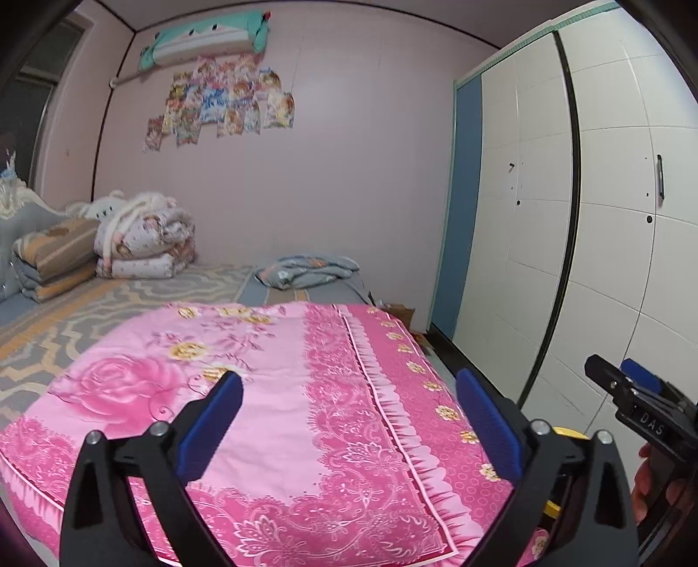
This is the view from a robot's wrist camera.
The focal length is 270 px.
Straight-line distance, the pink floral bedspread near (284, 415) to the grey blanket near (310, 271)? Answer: 3.3 ft
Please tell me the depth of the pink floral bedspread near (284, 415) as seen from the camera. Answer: 1.4 ft
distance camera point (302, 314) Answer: 2.9 ft
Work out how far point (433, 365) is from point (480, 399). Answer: 5.9 ft
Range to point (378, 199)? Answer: 5.7 ft
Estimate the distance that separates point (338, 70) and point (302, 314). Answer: 5.7 ft
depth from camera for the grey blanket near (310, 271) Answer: 4.5 ft
